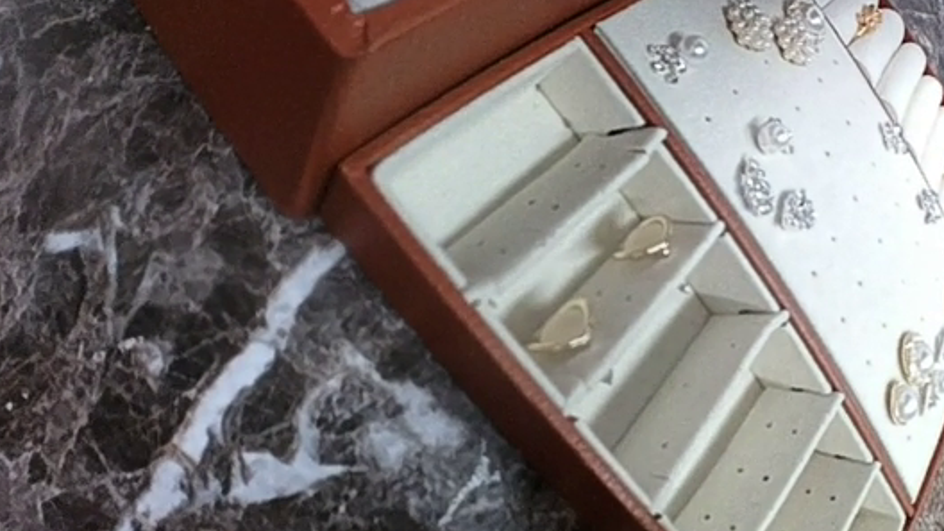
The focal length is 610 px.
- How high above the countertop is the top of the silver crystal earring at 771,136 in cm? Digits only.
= 3
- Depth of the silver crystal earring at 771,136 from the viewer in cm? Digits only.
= 13
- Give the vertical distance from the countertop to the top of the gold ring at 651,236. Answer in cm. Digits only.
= 2
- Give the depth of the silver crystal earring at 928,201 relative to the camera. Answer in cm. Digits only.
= 17
